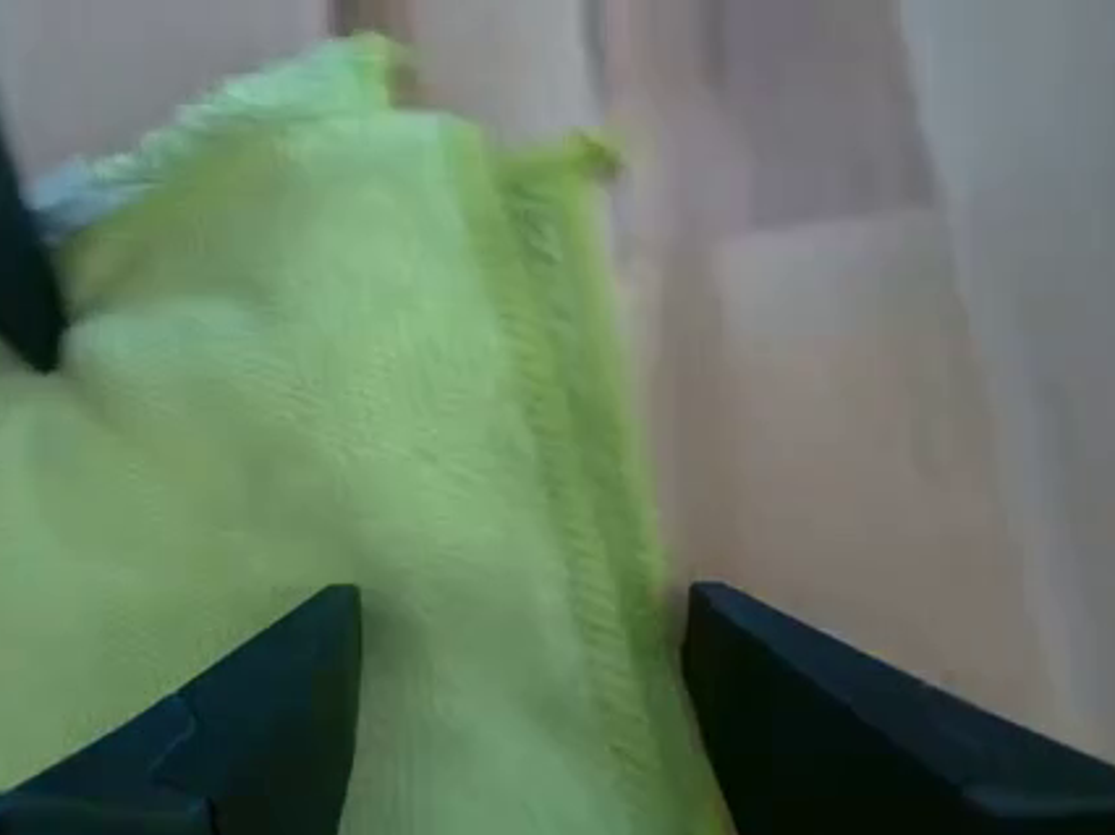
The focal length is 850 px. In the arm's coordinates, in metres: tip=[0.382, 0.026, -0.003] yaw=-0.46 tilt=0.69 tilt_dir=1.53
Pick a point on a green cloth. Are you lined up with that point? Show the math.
Green cloth: at (323, 417)
Where the gripper would land if it went straight down: (524, 618)
Offset right in the image ≈ -0.026 m
Offset up in the image ≈ 0.027 m
Image right, in the arm's axes = (cos(yaw), sin(yaw)) = (cos(-0.46), sin(-0.46)) = (0.896, -0.444)
Image up, in the arm's axes = (-sin(yaw), cos(yaw)) = (0.444, 0.896)
Move = offset right × image right + offset up × image up = -0.026 × (0.896, -0.444) + 0.027 × (0.444, 0.896) = (-0.011, 0.036) m
New position = tip + move = (0.382, 0.026) + (-0.011, 0.036) = (0.371, 0.062) m
Distance to move = √((-0.011)² + 0.036²) = 0.038 m
Lined up (within 0.02 m)? 0.038 ≥ 0.02, so no
